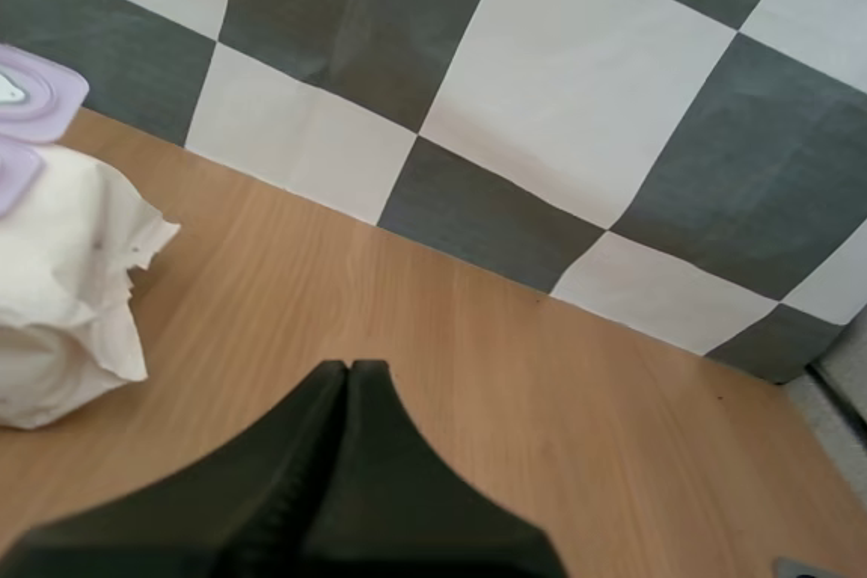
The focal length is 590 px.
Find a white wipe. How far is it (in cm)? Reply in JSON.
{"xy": [35, 335], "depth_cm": 19.8}
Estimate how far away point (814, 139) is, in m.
0.393
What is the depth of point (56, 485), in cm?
21.7
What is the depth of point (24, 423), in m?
0.223
